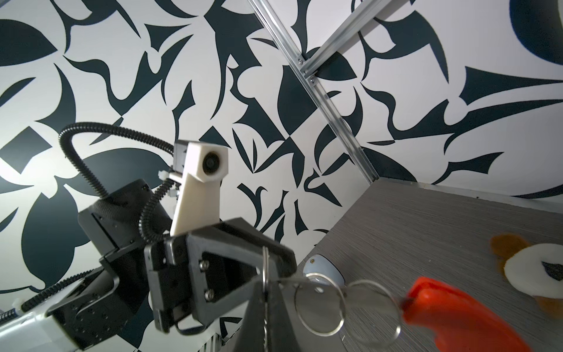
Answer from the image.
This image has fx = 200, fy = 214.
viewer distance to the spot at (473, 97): 32.8 centimeters
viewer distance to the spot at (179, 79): 54.4 centimeters
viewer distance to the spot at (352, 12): 38.4 centimeters
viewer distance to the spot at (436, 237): 39.3 centimeters
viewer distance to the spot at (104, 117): 51.1 centimeters
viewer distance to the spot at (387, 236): 47.2 centimeters
